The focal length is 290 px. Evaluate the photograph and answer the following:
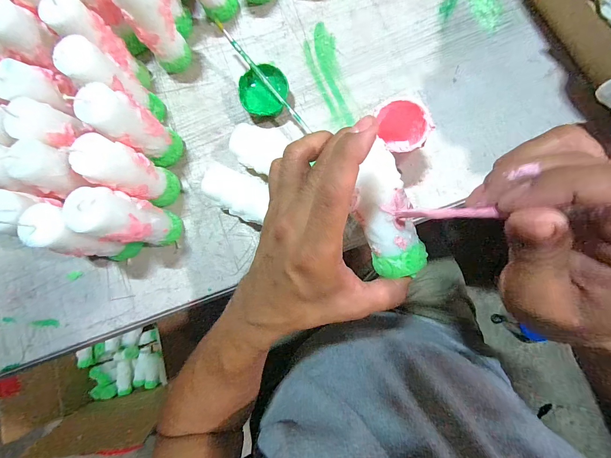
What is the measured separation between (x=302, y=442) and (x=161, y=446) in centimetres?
16.6

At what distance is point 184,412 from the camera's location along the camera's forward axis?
0.961 feet

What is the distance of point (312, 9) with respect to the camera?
13.71 inches

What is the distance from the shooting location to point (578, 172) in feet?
0.400

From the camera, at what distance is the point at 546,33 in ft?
1.016

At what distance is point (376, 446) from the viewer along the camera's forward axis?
22.1 cm

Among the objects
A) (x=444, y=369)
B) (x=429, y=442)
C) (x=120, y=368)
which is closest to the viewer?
(x=429, y=442)

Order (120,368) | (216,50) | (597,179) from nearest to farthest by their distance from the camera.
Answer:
(597,179), (216,50), (120,368)

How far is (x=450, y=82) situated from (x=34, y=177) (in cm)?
41.4

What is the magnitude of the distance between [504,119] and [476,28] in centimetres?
11.0

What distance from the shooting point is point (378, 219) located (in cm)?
21.5

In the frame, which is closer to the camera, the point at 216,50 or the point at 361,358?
the point at 361,358

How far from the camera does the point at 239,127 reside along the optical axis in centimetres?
30.3

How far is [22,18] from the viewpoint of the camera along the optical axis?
278 millimetres

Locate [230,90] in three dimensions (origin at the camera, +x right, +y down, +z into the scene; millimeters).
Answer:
(-89, -165, 346)

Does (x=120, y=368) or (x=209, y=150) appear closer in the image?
(x=209, y=150)

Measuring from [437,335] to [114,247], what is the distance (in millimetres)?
388

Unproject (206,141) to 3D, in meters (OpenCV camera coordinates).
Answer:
(-0.116, -0.103, 0.343)

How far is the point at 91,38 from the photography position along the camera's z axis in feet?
0.919

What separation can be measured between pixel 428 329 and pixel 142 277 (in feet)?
1.182

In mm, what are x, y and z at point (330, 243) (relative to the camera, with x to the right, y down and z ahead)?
(14, 8, 171)

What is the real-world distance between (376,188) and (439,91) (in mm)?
189
